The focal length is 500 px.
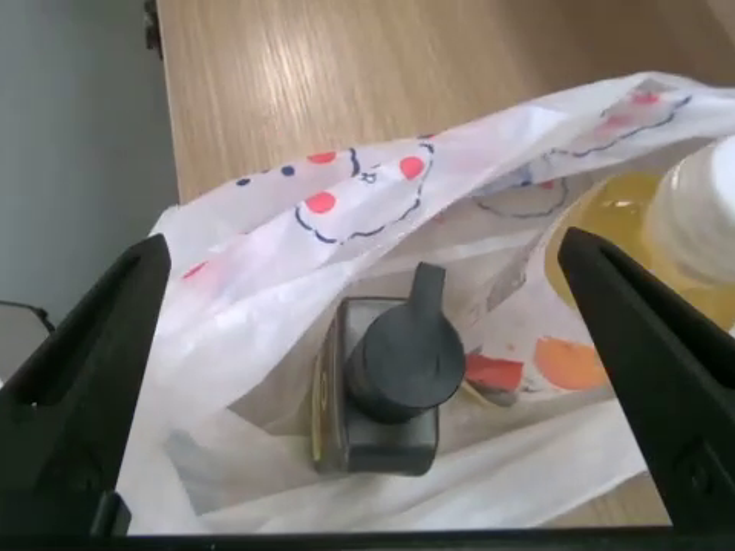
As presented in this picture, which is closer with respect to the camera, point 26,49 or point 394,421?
point 394,421

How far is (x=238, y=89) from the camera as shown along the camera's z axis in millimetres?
314

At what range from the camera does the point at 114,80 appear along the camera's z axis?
3.496ft

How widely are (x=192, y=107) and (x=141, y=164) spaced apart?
79.9 centimetres

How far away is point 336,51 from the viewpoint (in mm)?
342

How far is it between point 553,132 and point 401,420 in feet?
0.492

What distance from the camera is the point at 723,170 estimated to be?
13.5 centimetres

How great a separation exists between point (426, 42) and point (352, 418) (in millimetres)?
287

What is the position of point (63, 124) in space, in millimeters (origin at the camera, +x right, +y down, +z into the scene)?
(-643, -320, 1003)

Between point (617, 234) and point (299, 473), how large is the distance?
181 mm

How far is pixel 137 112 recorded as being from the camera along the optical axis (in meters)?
1.045

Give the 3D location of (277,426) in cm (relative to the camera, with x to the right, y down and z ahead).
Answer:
(-4.6, 7.7, 25.4)

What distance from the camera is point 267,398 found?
0.832 feet

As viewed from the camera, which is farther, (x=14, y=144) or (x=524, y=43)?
(x=14, y=144)

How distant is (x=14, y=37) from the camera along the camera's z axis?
41.89 inches

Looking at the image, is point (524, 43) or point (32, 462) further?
point (524, 43)

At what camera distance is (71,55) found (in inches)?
42.13

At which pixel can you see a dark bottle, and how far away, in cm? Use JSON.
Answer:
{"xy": [394, 381], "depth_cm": 16.0}
